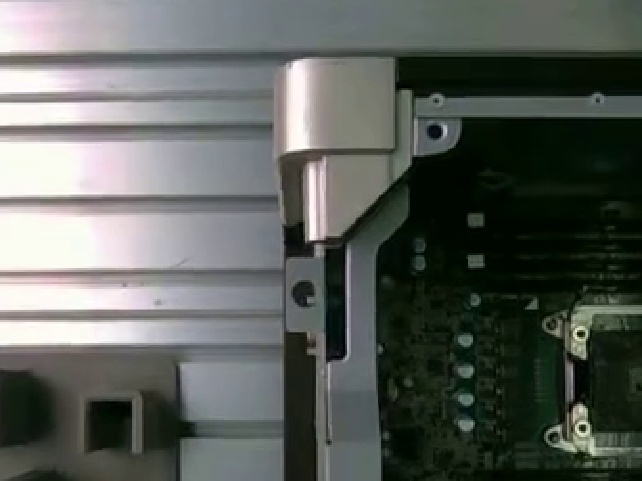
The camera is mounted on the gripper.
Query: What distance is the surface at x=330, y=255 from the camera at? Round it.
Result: From the lens, the surface at x=330, y=255 is about 25 cm away.
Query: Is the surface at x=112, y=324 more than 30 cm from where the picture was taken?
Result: Yes.
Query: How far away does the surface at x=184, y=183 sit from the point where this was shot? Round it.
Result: In camera coordinates, the surface at x=184, y=183 has a depth of 41 cm.
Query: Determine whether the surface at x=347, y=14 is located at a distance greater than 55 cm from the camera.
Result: No.
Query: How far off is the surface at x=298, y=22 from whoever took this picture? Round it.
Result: The surface at x=298, y=22 appears at a camera distance of 43 cm.
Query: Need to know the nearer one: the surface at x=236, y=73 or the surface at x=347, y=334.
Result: In this photo, of the surface at x=236, y=73 and the surface at x=347, y=334, the one closer to the camera is the surface at x=347, y=334.
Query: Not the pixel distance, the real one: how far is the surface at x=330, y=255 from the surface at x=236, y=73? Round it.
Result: The surface at x=236, y=73 lies at a distance from the surface at x=330, y=255 of about 20 cm.
